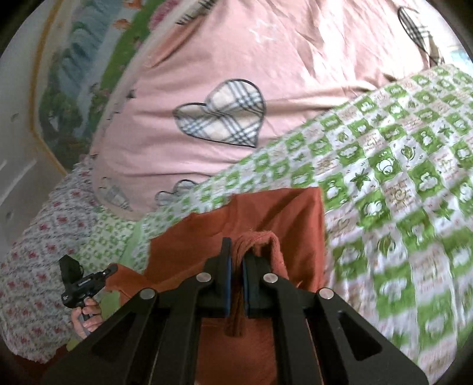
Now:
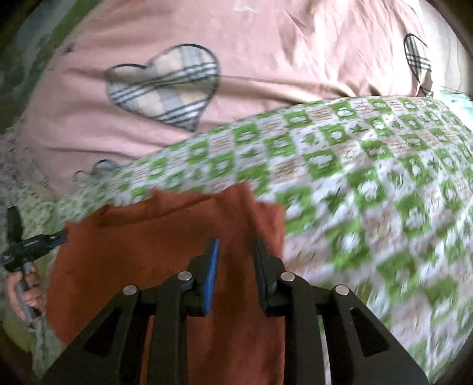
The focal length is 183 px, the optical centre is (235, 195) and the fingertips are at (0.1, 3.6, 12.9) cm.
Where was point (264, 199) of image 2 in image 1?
[311, 187]
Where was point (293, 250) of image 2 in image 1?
[334, 219]
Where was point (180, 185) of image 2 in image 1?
[252, 189]
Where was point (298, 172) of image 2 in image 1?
[333, 163]
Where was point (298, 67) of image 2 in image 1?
[321, 79]
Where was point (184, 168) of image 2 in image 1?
[253, 176]
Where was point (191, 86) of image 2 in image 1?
[245, 113]
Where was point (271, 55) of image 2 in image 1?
[298, 74]
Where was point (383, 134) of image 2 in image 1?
[400, 117]
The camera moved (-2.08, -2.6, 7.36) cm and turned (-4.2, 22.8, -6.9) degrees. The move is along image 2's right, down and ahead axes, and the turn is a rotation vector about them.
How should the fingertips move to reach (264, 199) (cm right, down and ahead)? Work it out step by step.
Same point in image 1: (311, 187)
Lens distortion: too large to triangulate
Estimated depth ~ 17.8 cm
Right of the camera = (x - centre x) * depth / focal length = (264 - 235) * 17.8 / 183 = 2.8 cm
Down from the camera = (y - centre y) * depth / focal length = (199 - 195) * 17.8 / 183 = 0.4 cm
From the fingertips = (right, down, depth) - fingertips = (2.8, 0.4, 17.8) - (0.1, 3.6, 12.9) = (2.7, -3.2, 4.9) cm
Would the fingertips close on that exact spot? no
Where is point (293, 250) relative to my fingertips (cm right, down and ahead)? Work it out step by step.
Same point in image 1: (334, 219)
Lens distortion: too large to triangulate
Estimated depth ~ 15.1 cm
Right of the camera ~ 5.1 cm
Down from the camera ~ 4.8 cm
From the fingertips = (right, down, depth) - fingertips = (5.1, 4.8, 15.1) - (0.1, 3.6, 12.9) = (5.0, 1.2, 2.2) cm
Would the fingertips close on that exact spot? no
